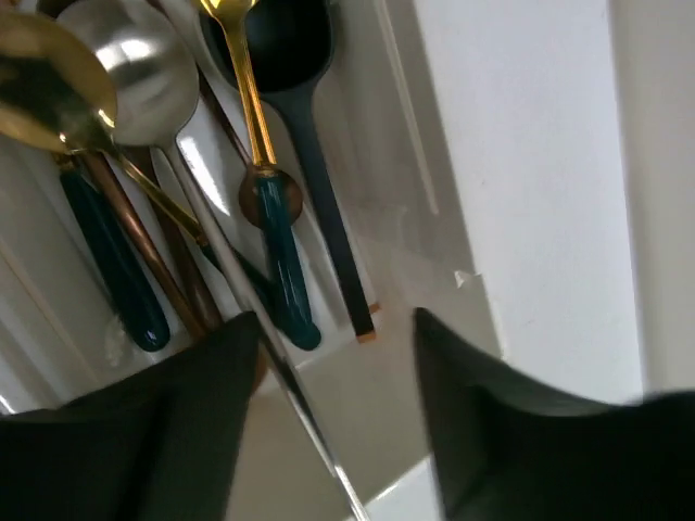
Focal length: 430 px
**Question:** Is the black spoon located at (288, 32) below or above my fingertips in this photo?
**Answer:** Above.

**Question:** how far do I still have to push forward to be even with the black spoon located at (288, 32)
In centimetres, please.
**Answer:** 8

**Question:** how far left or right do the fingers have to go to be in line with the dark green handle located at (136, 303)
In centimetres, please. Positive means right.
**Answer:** -9

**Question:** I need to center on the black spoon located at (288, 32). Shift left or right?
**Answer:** left

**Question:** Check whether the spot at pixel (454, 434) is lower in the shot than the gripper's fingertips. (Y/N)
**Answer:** Y.

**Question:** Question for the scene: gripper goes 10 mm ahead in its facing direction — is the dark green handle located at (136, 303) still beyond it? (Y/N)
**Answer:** Y.

